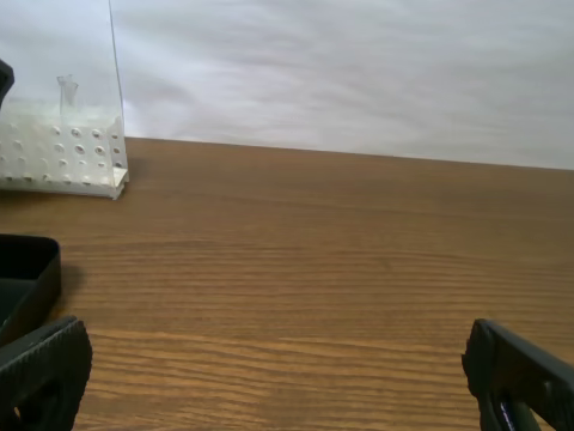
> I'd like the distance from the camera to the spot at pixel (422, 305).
36.0 centimeters
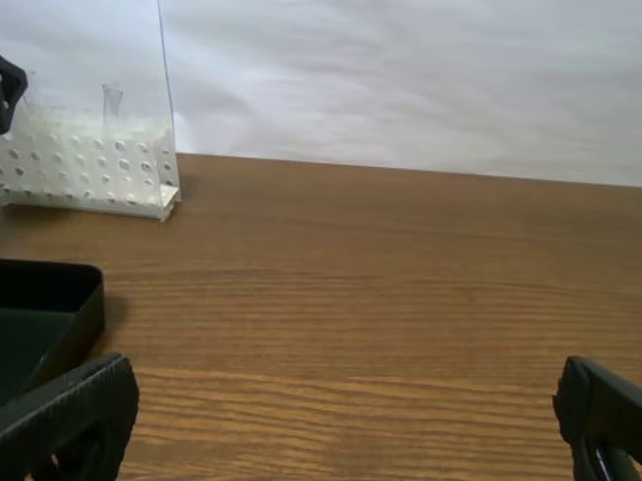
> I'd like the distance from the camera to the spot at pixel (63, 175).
46.1 centimeters
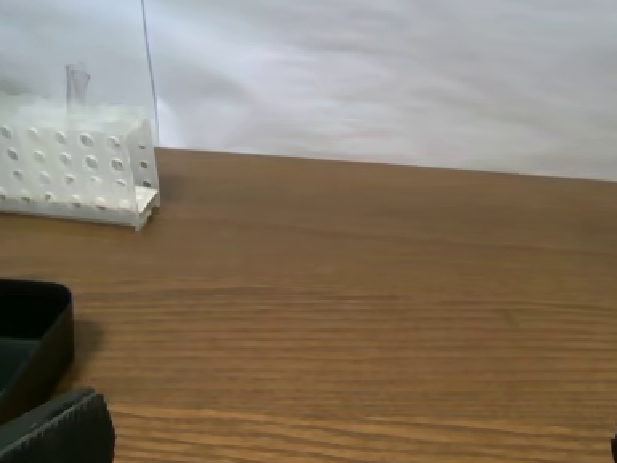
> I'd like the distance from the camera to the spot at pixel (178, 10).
56.2 centimeters
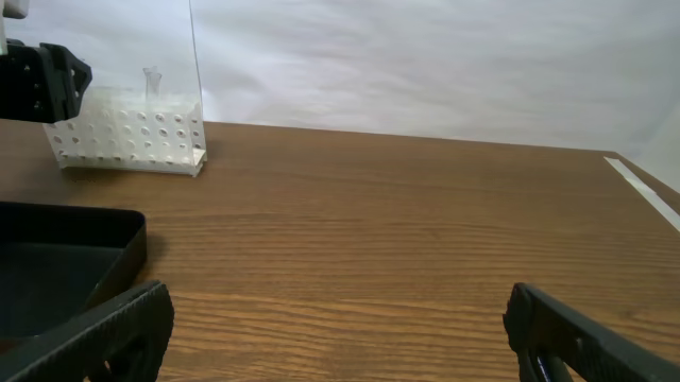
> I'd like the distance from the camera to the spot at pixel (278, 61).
56.1 centimeters
